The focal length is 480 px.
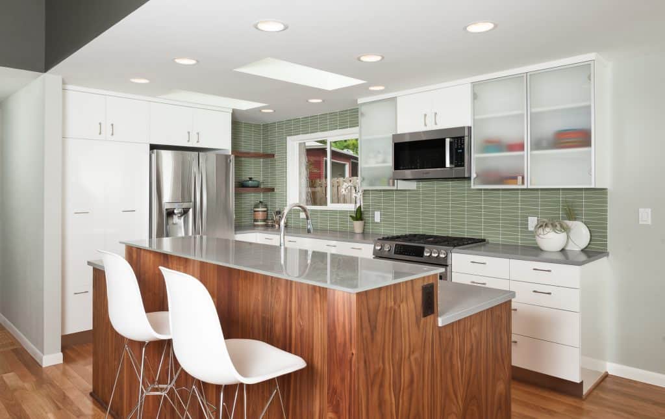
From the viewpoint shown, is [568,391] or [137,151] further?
[137,151]

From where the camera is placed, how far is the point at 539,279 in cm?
322

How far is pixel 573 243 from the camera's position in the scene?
3594mm

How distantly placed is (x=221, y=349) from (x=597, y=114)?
117 inches

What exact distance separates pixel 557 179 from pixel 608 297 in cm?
97

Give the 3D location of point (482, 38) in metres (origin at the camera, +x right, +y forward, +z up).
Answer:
(0.89, 2.83, 1.01)

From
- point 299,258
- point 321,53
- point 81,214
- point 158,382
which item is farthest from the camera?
point 81,214

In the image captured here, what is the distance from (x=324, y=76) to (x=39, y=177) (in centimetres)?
250

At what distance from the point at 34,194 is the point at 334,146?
10.0 ft

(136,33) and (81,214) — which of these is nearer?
(136,33)

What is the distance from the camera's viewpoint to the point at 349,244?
455 cm

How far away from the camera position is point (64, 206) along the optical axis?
4047mm

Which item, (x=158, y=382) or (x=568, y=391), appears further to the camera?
(x=568, y=391)

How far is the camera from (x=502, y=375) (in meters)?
2.25

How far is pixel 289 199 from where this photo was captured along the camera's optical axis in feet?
19.8

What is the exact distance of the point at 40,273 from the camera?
3.86 m

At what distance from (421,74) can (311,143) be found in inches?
95.2

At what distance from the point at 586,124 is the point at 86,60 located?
11.4 feet

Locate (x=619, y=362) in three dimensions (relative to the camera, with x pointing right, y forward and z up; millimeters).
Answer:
(2101, 3502, -1116)

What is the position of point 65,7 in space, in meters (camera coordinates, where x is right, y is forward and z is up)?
(-1.88, 3.38, 1.42)

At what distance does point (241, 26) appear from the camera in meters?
2.62

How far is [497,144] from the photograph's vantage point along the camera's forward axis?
369 cm

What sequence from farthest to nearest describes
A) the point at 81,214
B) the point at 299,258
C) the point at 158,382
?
the point at 81,214 > the point at 158,382 > the point at 299,258
